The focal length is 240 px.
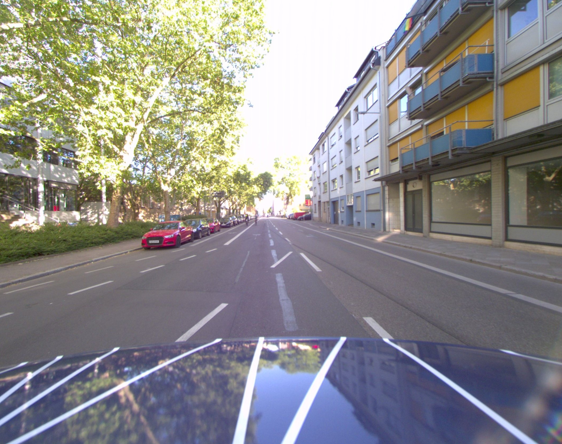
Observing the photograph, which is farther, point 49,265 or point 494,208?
point 494,208

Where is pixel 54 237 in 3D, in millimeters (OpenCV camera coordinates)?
(-10559, 705, 10442)

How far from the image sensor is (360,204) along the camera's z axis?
22.9 metres

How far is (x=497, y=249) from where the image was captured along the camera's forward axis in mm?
9705

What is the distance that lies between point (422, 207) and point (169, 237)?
13710 mm

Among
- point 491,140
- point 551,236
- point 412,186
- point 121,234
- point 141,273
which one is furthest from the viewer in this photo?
point 412,186

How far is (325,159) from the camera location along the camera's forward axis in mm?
35316

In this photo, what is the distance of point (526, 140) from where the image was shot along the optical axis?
24.9 feet

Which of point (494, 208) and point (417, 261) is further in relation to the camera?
point (494, 208)

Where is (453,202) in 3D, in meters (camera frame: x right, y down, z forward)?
(9.02, -1.06, 13.52)

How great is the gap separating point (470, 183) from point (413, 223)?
3326 mm

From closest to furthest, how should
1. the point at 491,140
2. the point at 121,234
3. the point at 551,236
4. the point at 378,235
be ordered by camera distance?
the point at 551,236, the point at 491,140, the point at 121,234, the point at 378,235

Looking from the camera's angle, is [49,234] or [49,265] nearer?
[49,265]

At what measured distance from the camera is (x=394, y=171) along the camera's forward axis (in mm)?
16906

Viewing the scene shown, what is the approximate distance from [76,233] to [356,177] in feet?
71.8

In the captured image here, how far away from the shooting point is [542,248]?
27.8ft

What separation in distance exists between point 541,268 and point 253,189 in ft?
192

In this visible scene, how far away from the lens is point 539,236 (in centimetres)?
845

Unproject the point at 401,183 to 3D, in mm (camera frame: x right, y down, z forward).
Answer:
(7553, -2442, 15941)

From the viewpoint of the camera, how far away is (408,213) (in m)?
15.4

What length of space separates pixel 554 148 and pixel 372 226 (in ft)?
42.3

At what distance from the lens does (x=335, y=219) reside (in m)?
32.3

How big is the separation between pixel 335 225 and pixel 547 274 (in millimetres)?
23129
